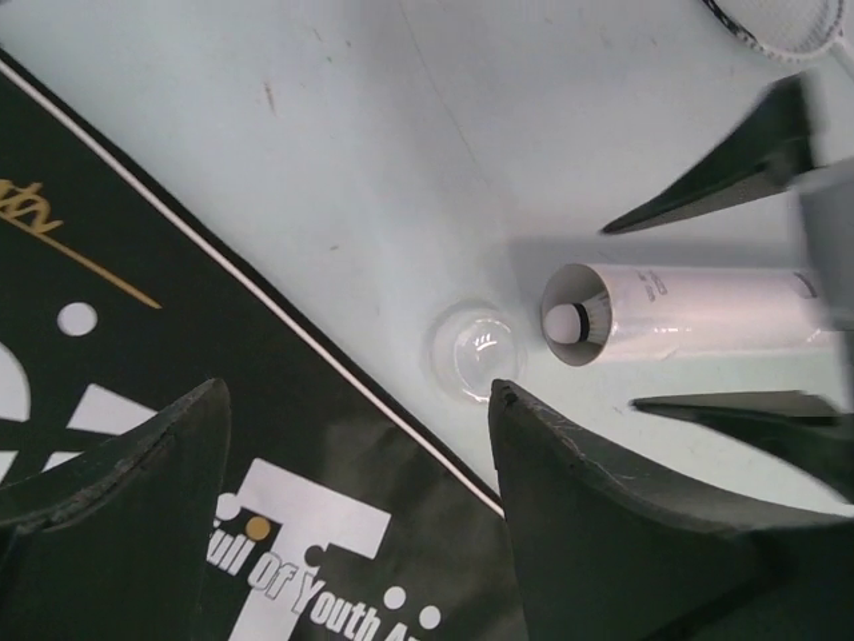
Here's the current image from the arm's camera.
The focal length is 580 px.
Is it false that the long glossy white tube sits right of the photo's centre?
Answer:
no
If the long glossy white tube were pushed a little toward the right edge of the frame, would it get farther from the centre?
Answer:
yes
